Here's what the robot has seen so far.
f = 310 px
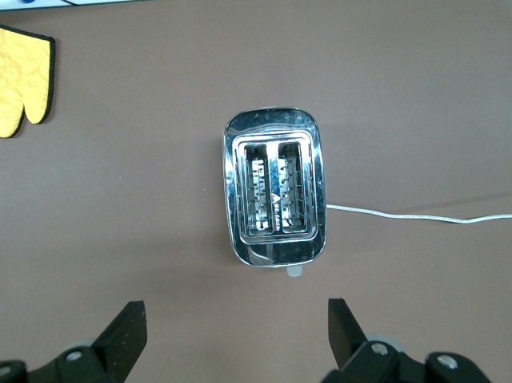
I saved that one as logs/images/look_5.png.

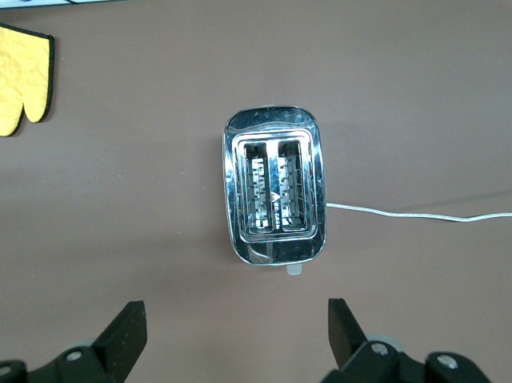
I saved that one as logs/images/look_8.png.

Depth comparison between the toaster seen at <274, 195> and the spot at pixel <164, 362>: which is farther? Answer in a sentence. Out of the toaster seen at <274, 195> and the spot at pixel <164, 362>, the one further from the camera is the spot at pixel <164, 362>.
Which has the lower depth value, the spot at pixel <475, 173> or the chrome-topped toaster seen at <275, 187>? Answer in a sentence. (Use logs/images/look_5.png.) Checking the spot at pixel <475, 173> against the chrome-topped toaster seen at <275, 187>, the one with less depth is the chrome-topped toaster seen at <275, 187>.
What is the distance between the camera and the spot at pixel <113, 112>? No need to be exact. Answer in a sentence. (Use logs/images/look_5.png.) The spot at pixel <113, 112> sits 66 cm from the camera.
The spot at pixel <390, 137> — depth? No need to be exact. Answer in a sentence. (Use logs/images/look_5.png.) The photo places the spot at pixel <390, 137> at a depth of 65 cm.
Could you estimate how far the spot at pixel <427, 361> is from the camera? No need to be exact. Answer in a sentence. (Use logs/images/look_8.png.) The spot at pixel <427, 361> appears at a camera distance of 10 cm.
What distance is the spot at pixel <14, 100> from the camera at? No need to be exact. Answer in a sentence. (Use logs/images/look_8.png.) The camera is separated from the spot at pixel <14, 100> by 64 cm.
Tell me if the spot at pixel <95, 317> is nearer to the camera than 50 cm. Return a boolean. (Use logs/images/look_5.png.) False
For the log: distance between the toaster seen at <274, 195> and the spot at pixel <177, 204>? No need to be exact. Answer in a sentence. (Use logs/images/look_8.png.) The straight-line distance between the toaster seen at <274, 195> and the spot at pixel <177, 204> is 27 cm.
